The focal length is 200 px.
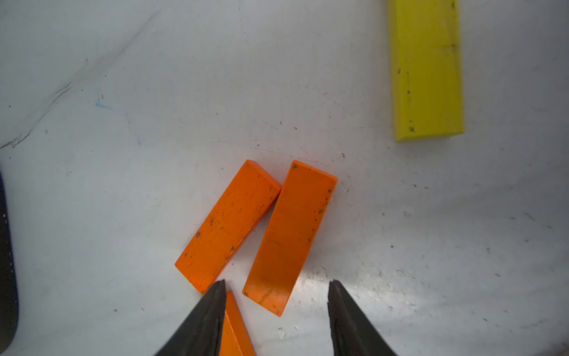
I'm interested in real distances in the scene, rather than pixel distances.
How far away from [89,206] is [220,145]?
135 millimetres

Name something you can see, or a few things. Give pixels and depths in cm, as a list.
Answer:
- yellow block (427, 67): 10.4 cm

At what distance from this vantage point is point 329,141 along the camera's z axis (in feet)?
0.422

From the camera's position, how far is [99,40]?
0.169m

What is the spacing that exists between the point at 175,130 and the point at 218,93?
4.3 cm

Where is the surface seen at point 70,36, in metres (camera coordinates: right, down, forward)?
(-0.183, -0.117, 0.176)

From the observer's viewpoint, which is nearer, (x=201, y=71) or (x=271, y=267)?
(x=271, y=267)

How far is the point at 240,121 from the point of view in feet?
0.464

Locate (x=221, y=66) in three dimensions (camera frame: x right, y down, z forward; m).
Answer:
(-0.040, -0.075, 0.144)

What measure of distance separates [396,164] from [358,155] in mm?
23

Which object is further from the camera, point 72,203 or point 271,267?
point 72,203

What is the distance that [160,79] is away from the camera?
0.155 metres

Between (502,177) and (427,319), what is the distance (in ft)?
0.281

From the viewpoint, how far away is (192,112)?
15.0 cm

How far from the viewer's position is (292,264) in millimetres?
124

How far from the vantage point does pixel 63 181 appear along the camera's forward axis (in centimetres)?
18.1

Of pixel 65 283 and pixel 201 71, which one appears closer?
pixel 201 71

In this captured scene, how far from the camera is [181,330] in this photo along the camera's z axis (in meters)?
0.065
